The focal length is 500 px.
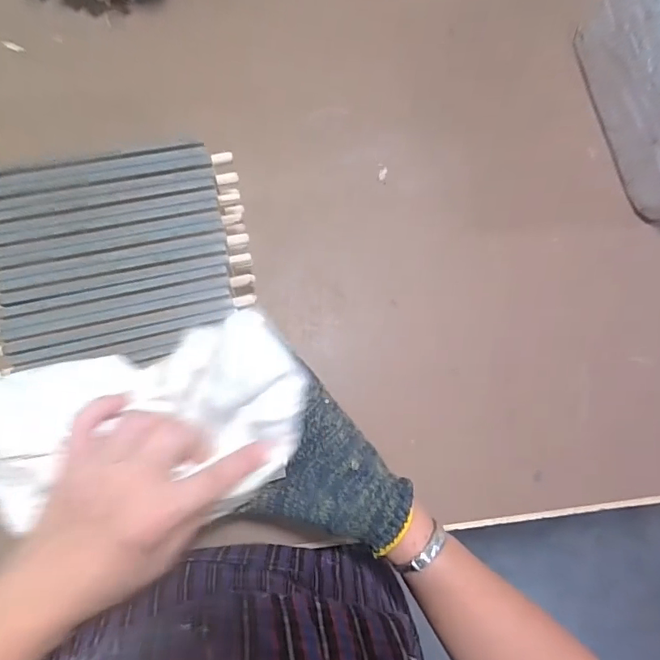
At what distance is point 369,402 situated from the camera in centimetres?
46.5

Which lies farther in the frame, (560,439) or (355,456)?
(560,439)

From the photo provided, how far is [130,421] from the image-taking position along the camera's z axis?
0.282 m

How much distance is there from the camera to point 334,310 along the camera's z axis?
0.475m

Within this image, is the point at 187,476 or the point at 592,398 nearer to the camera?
the point at 187,476

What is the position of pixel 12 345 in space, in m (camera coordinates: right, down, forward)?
(-0.212, 0.014, 0.329)

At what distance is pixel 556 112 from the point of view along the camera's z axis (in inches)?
21.12

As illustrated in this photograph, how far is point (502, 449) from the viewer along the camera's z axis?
18.38 inches

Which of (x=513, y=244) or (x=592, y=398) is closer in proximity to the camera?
(x=513, y=244)

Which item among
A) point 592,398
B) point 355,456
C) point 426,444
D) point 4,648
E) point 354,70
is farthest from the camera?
point 592,398

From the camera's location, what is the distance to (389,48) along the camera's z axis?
0.526 m

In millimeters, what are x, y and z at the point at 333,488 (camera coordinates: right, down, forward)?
(2, 111, 329)

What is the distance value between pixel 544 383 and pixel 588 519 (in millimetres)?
1127

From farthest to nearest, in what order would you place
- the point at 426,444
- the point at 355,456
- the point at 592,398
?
the point at 592,398 → the point at 426,444 → the point at 355,456

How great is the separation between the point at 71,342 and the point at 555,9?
56.0 centimetres

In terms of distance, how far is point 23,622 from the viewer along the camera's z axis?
0.252 meters

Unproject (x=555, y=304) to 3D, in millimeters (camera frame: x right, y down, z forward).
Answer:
(212, -18, 479)

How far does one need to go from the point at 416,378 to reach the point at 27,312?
12.50 inches

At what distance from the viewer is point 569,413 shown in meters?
0.473

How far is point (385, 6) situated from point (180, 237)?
0.335m

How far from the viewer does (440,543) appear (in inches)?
13.37

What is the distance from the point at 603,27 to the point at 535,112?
81 millimetres

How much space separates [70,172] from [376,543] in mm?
328
